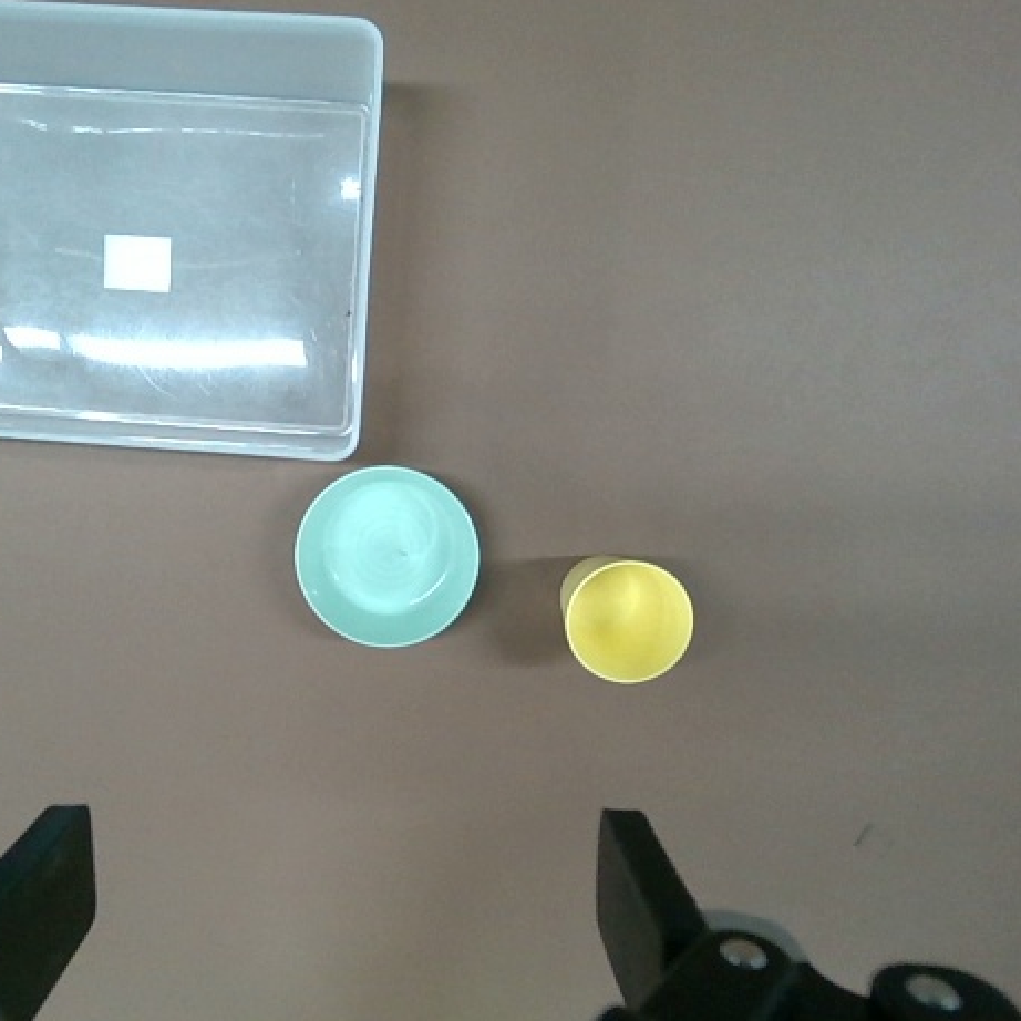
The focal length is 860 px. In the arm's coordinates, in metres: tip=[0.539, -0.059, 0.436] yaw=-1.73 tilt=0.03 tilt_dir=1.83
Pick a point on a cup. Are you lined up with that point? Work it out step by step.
Cup: pixel (625, 610)
Where the gripper would land: (402, 563)
Offset right in the image ≈ 0.146 m
Offset up in the image ≈ -0.029 m
Image right, in the arm's axes = (cos(yaw), sin(yaw)) = (cos(-1.73), sin(-1.73)) = (-0.159, -0.987)
Image up, in the arm's axes = (-sin(yaw), cos(yaw)) = (0.987, -0.159)
Move = offset right × image right + offset up × image up = 0.146 × (-0.159, -0.987) + (-0.029) × (0.987, -0.159) = (-0.052, -0.139) m
New position = tip + move = (0.539, -0.059) + (-0.052, -0.139) = (0.487, -0.198) m
Distance to move = √((-0.052)² + (-0.139)²) = 0.148 m
Lined up (within 0.02 m)? 0.148 ≥ 0.02, so no
